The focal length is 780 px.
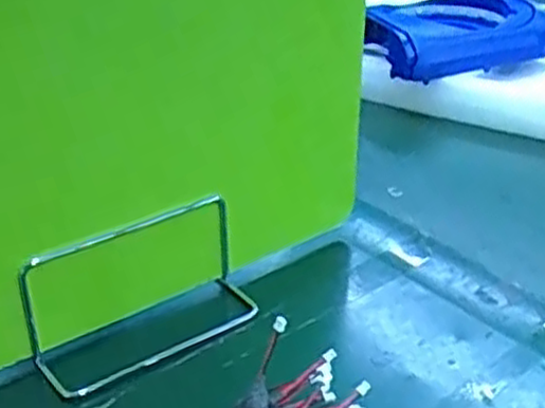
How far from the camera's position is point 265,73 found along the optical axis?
44.7 centimetres

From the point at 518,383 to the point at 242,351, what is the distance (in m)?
0.17

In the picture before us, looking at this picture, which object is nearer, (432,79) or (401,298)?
(401,298)

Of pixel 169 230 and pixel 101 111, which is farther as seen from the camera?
pixel 169 230

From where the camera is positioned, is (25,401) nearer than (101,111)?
No

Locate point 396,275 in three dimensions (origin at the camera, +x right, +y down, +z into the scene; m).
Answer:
(0.092, 0.053, 0.577)

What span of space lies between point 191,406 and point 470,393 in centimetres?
17.0

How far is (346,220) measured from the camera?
2.063ft

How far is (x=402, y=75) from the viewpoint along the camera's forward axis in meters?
0.76

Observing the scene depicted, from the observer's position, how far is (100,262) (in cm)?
54.5

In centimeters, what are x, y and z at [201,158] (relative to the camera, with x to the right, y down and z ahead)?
(-4.6, -3.0, 50.2)

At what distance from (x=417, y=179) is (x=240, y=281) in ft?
0.79

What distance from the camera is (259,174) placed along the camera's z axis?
559mm

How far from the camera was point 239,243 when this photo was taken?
0.62 metres

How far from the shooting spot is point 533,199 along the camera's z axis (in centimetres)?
70.8

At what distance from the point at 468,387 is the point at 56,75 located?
313 millimetres

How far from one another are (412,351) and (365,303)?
5.3cm

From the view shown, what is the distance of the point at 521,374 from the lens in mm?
489

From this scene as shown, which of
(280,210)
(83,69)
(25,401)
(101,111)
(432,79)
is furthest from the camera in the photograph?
(432,79)

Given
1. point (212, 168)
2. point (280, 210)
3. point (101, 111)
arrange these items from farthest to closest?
1. point (280, 210)
2. point (212, 168)
3. point (101, 111)

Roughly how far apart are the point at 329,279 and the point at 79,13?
1.191ft

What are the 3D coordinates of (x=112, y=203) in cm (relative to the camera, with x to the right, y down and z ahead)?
(-10.4, 0.0, 50.4)

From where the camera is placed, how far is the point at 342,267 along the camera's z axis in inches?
23.42
